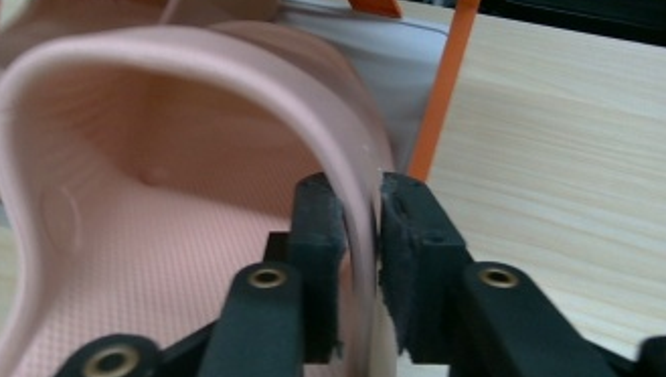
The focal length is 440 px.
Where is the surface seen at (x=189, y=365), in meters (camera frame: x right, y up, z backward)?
(-0.021, -0.026, -0.063)

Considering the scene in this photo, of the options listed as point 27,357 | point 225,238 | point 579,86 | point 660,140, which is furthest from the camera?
point 579,86

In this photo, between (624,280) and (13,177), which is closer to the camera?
(13,177)

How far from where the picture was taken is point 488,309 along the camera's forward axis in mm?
62

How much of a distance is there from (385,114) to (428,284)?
16.8 cm

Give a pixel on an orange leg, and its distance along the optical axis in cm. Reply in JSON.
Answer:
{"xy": [448, 59], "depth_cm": 14.8}

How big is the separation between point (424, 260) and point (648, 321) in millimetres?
140

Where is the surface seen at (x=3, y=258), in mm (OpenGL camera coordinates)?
(-124, -26, -161)

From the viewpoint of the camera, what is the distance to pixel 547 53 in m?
0.33

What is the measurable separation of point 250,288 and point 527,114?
0.24 meters

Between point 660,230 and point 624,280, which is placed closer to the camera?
point 624,280

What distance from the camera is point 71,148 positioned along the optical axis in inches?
5.11

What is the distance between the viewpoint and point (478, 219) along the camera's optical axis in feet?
0.64

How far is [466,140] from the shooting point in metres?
0.24

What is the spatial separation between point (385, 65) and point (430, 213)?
20.7 centimetres

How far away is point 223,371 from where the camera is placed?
0.05m

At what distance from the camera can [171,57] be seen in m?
0.09

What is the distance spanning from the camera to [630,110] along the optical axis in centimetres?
27.5
